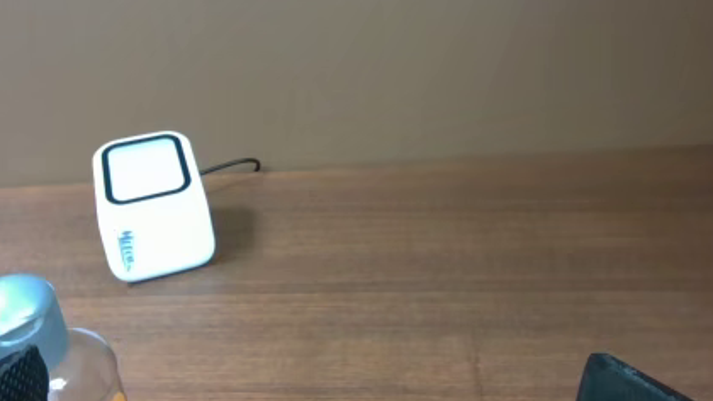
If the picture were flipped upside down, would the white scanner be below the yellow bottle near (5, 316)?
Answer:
yes
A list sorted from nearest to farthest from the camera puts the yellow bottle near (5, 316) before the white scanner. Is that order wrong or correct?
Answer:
correct
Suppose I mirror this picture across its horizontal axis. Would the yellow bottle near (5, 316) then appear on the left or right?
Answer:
left
